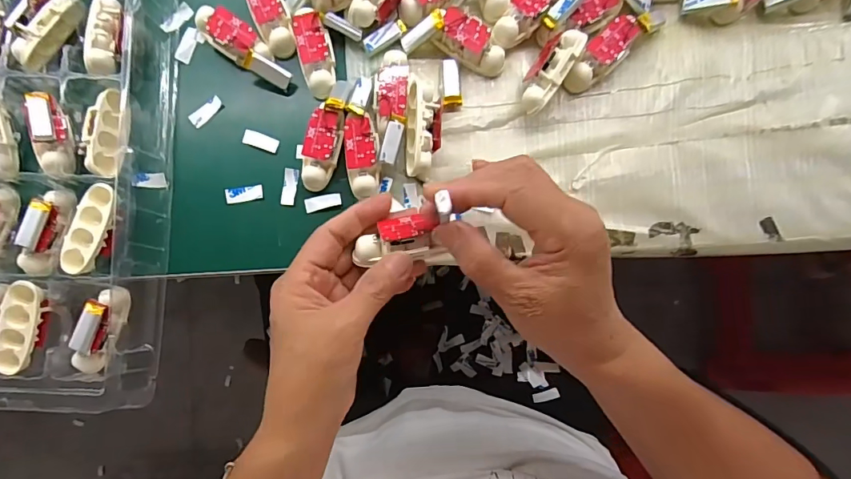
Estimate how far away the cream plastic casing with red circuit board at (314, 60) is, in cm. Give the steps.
Edges: (304, 9), (327, 98)
Real size ≈ 6.7 cm
Size in pixels = √((327 − 304)² + (98 − 9)²) = 92 px
Focal length ≈ 450 px
Distance = focal length × real size / size in pixels = 450 × 6.7 / 92 = 32.8 cm
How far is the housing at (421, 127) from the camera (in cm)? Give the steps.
Edges: (425, 81), (421, 181)
Real size ≈ 7.2 cm
Size in pixels = √((425 − 421)² + (181 − 81)²) = 100 px
Distance = focal length × real size / size in pixels = 450 × 7.2 / 100 = 32.4 cm
